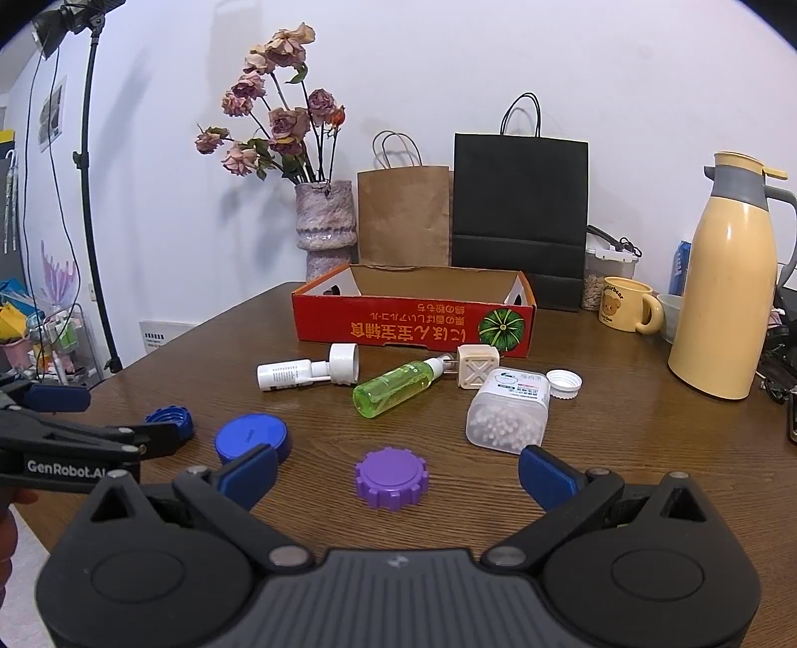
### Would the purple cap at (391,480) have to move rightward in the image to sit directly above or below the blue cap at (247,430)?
no

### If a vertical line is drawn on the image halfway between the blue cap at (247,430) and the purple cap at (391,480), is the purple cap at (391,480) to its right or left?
right

